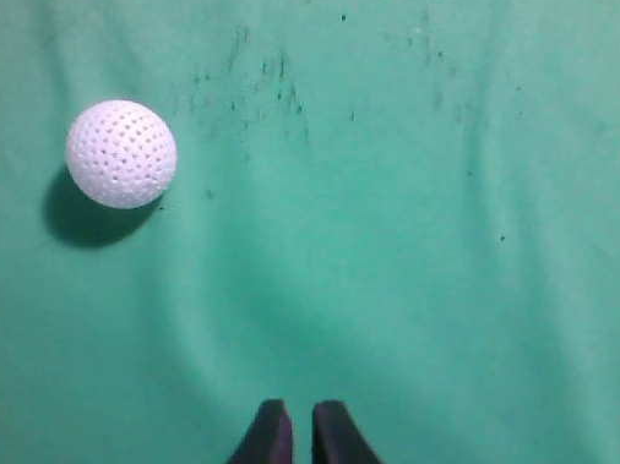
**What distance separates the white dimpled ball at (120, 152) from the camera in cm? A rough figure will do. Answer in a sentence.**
The white dimpled ball at (120, 152) sits about 22 cm away.

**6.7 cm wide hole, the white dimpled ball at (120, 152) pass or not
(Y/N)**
Y

